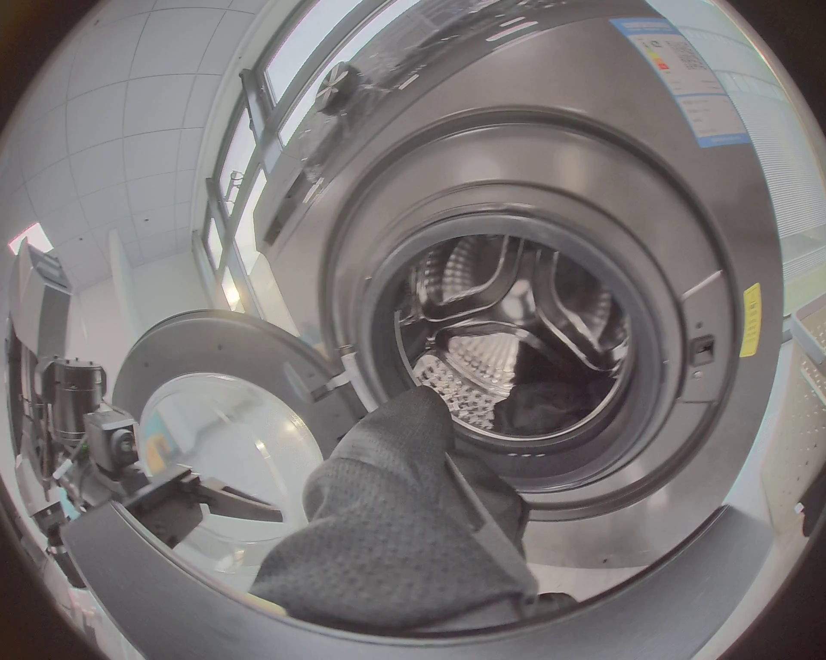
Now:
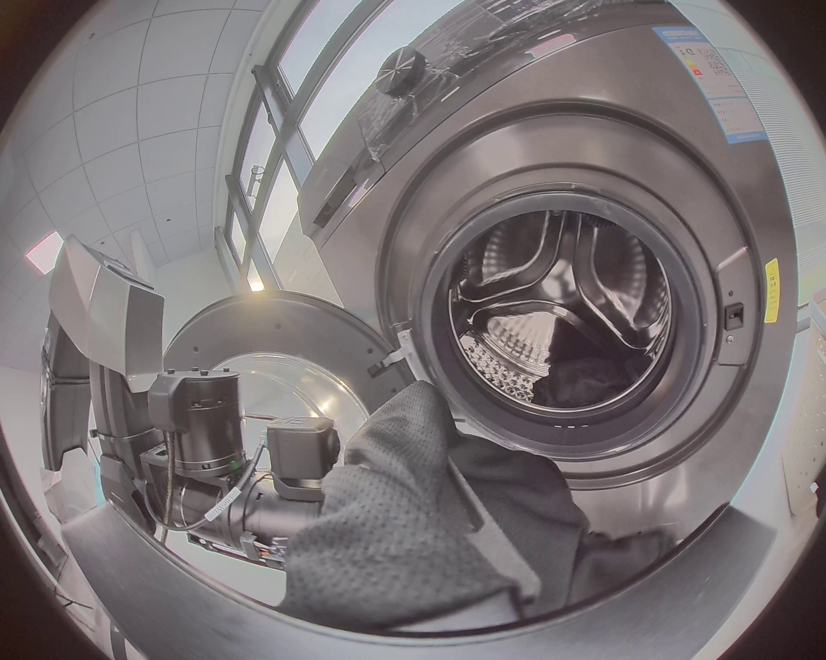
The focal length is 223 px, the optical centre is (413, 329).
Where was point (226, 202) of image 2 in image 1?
[204, 205]
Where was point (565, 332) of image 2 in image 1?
[526, 354]
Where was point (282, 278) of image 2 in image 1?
[256, 288]
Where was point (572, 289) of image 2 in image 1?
[532, 310]
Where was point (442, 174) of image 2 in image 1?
[375, 195]
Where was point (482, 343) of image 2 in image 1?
[444, 363]
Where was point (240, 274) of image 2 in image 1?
[215, 281]
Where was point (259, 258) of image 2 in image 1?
[234, 265]
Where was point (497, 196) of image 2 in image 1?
[428, 218]
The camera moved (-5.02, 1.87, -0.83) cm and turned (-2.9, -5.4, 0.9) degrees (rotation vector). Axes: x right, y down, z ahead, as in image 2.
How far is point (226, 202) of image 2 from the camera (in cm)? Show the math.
Match in image 1: (204, 205)
Lens distortion: too large to triangulate
Estimated depth ~ 243.5 cm
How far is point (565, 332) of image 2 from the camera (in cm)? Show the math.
Match in image 1: (526, 354)
Lens distortion: too large to triangulate
Estimated depth ~ 44.8 cm
